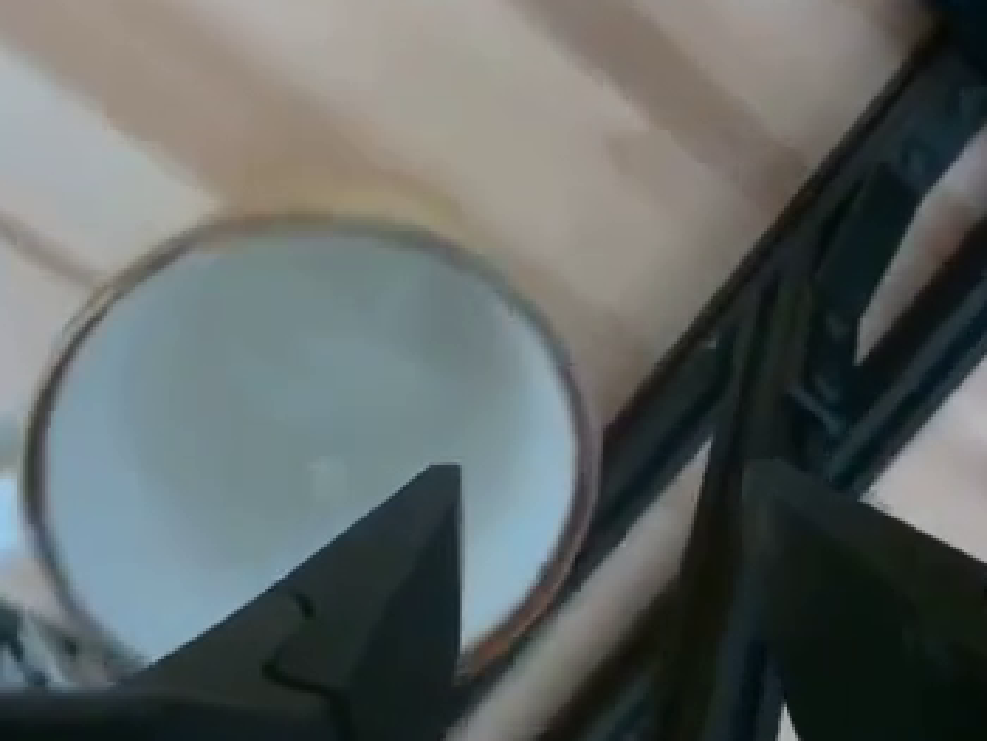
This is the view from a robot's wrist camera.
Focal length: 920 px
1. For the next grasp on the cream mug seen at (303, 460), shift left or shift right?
Left for the cream mug seen at (303, 460).
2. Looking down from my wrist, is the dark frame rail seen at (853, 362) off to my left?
No
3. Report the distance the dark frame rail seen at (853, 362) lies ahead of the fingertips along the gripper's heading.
119 millimeters or so.
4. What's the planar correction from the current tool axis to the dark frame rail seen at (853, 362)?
Move 74 millimeters right and 31 millimeters down.
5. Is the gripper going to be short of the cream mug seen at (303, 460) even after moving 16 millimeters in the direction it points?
Yes
